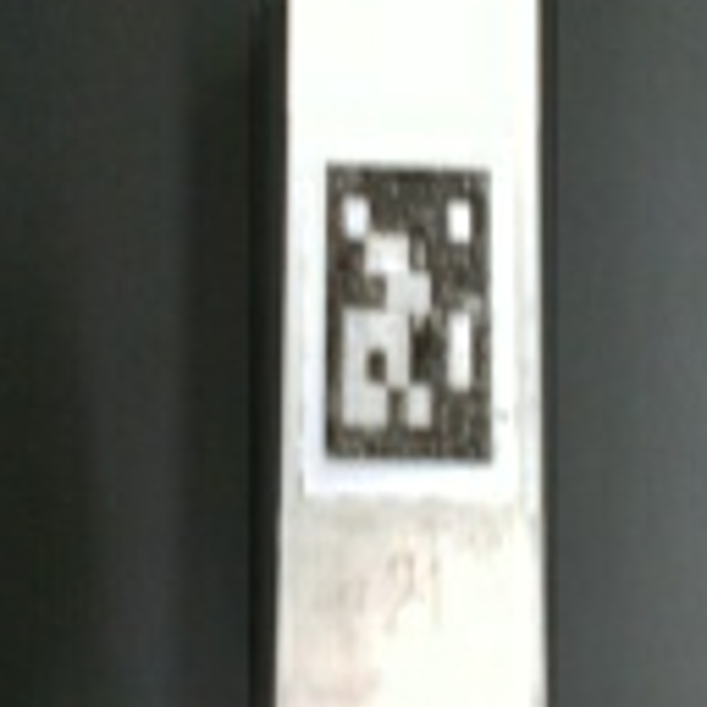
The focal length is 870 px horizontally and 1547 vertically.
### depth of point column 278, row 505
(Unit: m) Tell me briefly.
The depth of point column 278, row 505 is 0.099 metres.

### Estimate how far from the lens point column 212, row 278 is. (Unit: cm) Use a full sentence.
From where the picture was taken, point column 212, row 278 is about 13.1 centimetres away.

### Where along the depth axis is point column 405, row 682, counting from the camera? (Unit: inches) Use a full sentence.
The range from the camera to point column 405, row 682 is 3.8 inches.

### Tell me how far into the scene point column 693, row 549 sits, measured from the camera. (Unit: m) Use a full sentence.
The camera is separated from point column 693, row 549 by 0.129 metres.

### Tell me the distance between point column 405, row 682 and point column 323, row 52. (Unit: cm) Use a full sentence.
Going straight from point column 405, row 682 to point column 323, row 52 covers 4.2 centimetres.

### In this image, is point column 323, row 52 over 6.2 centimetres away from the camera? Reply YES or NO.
YES.

